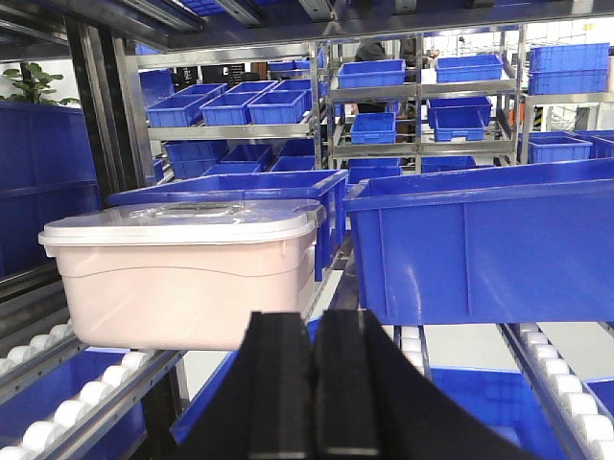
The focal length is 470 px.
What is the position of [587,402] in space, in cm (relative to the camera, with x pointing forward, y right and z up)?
(42.0, 24.6, -16.6)

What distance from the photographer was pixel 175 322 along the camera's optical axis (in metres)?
0.53

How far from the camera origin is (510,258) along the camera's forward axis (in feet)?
1.85

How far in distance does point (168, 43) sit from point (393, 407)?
3.656ft

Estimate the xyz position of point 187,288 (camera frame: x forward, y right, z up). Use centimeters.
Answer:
(51.4, -12.7, -8.2)

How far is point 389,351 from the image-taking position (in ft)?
0.33

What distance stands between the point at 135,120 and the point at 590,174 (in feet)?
2.78

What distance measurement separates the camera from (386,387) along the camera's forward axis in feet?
0.28

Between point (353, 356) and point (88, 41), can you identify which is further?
point (88, 41)

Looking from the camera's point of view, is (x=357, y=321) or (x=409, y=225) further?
(x=409, y=225)

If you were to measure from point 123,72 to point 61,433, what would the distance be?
0.72 meters

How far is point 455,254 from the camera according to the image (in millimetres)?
572

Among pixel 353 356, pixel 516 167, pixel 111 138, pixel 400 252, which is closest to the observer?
pixel 353 356

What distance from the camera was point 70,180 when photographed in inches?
37.97

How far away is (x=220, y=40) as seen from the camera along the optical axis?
1.05 m

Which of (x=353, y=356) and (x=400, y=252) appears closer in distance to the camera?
(x=353, y=356)

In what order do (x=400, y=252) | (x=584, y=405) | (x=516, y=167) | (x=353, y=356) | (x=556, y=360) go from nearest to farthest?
(x=353, y=356)
(x=584, y=405)
(x=556, y=360)
(x=400, y=252)
(x=516, y=167)

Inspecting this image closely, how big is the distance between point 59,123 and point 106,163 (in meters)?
0.12

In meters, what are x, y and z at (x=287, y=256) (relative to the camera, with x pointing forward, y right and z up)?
(0.503, -0.020, -0.046)

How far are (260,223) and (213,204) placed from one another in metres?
0.16

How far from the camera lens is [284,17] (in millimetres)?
1000

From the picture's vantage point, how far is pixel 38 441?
395 millimetres

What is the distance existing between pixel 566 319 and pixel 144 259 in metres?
0.49
